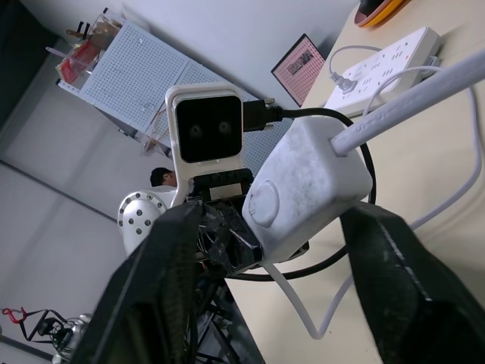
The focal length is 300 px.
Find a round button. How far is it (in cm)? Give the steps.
Pixel: (265, 203)
Edge pixels: (259, 224), (269, 181)
Size in the image = √((269 − 259)² + (224 − 181)²) = 44 px
Physical size ≈ 1.5 cm
Distance = focal length × physical size ÷ size in the image = 300 × 1.5 ÷ 44 = 10.2 cm
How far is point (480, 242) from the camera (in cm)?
19.9
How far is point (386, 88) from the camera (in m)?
0.37
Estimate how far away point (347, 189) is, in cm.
7.2
